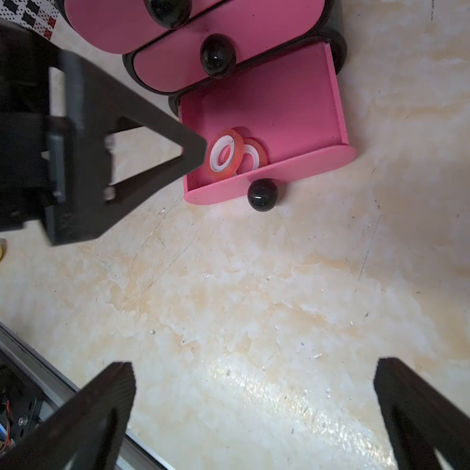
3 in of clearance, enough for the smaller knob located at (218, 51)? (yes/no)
Yes
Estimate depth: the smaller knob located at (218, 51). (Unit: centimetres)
21.7 cm
